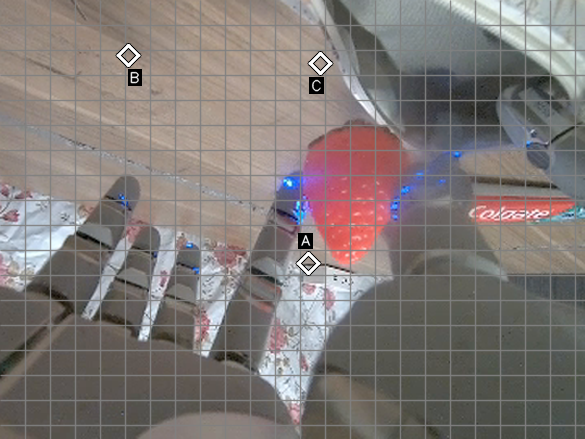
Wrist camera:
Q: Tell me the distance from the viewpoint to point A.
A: About 93.8cm.
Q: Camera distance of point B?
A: About 22.5cm.
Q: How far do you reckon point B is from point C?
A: About 12.0cm.
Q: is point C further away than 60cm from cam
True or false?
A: False.
